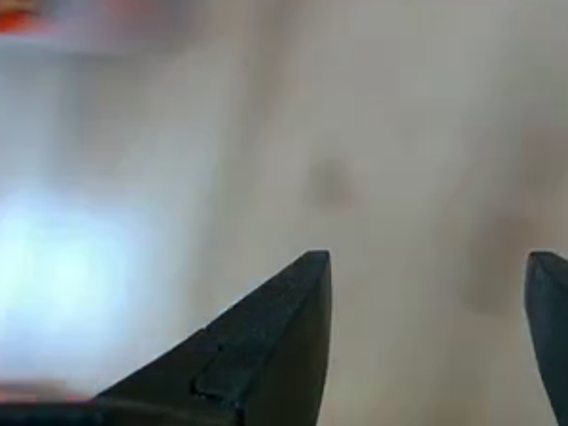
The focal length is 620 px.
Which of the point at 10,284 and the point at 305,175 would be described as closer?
the point at 305,175

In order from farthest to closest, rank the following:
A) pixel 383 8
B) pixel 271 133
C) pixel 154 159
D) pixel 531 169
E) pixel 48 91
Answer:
pixel 48 91 > pixel 154 159 > pixel 271 133 > pixel 383 8 > pixel 531 169

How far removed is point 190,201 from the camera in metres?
0.266

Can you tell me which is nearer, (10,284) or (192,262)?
(192,262)

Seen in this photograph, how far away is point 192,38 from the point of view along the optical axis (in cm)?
26.2

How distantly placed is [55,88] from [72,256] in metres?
0.082

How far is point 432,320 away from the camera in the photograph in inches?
8.05

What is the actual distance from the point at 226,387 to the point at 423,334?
6.05 inches

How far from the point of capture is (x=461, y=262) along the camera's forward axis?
19.7cm

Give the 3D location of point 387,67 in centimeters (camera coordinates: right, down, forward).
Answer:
(3.6, -5.1, 21.0)

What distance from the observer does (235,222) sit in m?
0.253

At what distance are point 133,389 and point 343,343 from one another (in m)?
0.167

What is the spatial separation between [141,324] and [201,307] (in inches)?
1.46

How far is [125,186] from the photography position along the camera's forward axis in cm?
28.9

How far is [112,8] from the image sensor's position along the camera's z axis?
0.813 feet

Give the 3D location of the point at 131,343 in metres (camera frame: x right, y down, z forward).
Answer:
(-0.066, 0.058, 0.290)

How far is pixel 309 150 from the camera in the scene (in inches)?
9.07

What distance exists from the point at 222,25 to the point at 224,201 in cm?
7.2

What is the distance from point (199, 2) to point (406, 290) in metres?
0.147

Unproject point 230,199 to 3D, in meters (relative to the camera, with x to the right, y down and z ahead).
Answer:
(-0.021, -0.006, 0.254)

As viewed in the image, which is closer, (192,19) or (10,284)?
(192,19)

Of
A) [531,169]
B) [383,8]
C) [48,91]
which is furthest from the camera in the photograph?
[48,91]

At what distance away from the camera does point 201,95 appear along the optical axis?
260 mm
